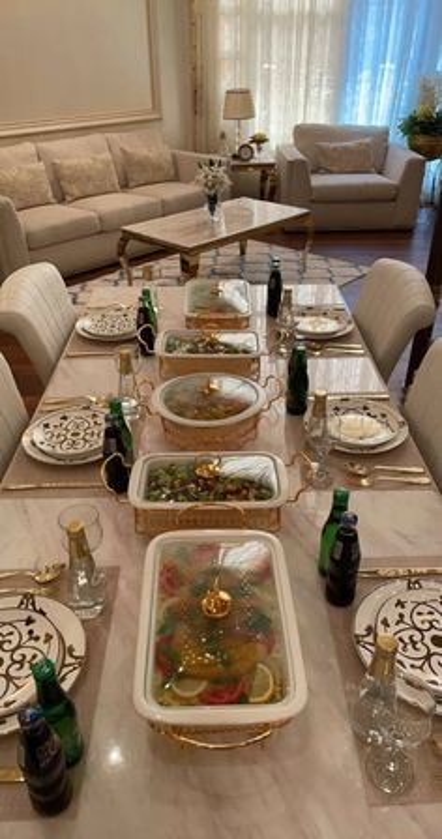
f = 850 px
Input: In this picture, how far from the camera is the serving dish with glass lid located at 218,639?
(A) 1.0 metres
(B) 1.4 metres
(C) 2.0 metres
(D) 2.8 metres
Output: B
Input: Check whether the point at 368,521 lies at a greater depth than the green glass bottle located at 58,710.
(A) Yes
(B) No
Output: A
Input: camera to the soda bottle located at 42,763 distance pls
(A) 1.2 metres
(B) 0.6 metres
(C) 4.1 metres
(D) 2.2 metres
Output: A
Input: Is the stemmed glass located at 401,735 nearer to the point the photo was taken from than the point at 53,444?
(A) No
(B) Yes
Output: B
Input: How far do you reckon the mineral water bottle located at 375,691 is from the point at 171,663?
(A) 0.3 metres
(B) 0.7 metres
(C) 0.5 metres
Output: A
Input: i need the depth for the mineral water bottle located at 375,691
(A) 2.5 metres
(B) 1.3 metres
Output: B
